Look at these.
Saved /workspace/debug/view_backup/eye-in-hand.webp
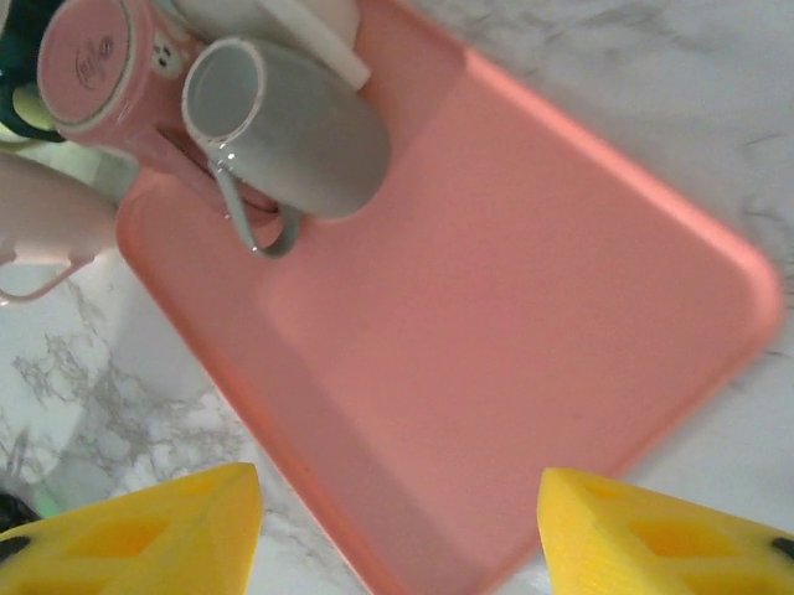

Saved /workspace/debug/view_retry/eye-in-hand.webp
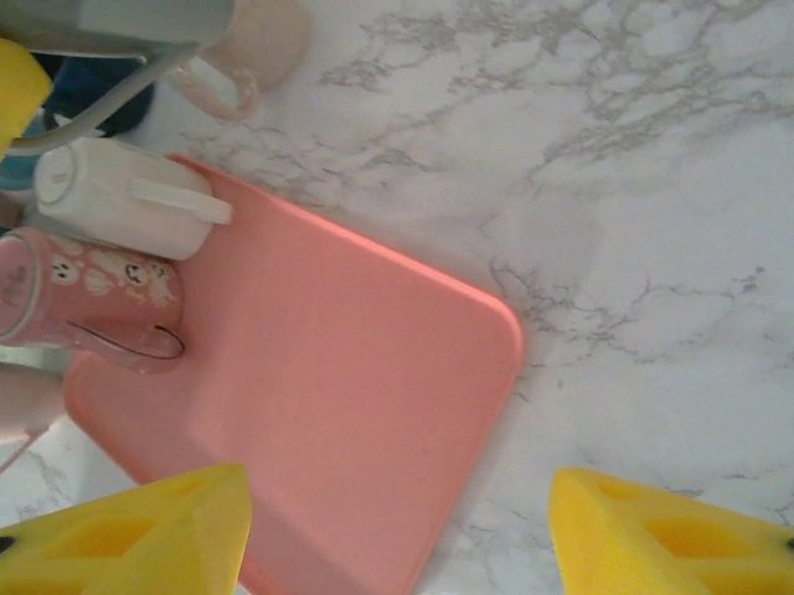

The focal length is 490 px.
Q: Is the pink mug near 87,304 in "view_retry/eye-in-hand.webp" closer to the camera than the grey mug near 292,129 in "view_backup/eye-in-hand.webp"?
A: no
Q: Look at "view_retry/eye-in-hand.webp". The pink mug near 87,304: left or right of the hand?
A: left
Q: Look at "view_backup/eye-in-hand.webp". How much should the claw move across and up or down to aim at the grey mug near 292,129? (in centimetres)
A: left 5.3 cm, up 4.9 cm
